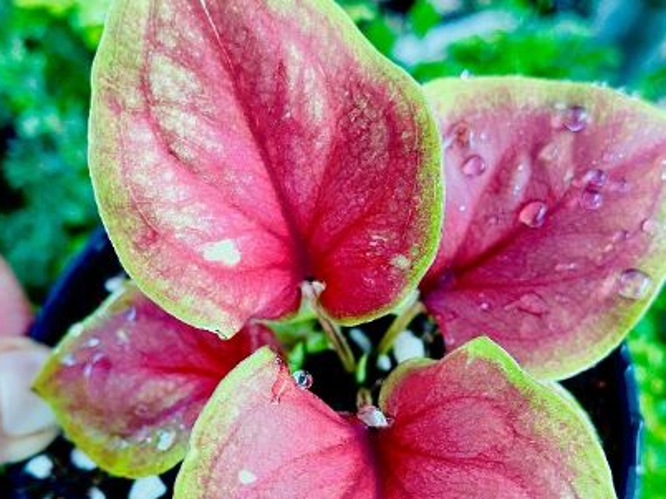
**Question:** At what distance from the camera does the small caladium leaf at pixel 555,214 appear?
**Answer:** around 202 millimeters

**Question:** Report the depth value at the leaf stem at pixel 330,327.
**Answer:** around 207 millimeters

